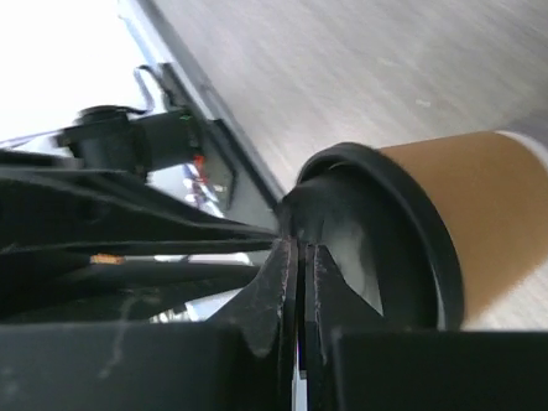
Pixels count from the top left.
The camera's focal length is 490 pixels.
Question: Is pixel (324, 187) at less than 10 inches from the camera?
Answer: Yes.

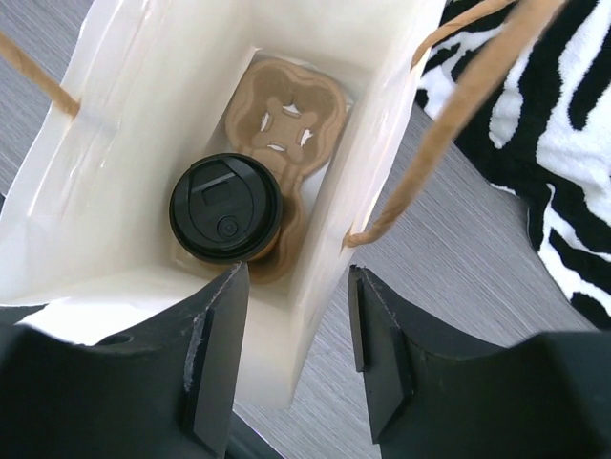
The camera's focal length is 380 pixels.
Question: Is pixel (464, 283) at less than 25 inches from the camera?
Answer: Yes.

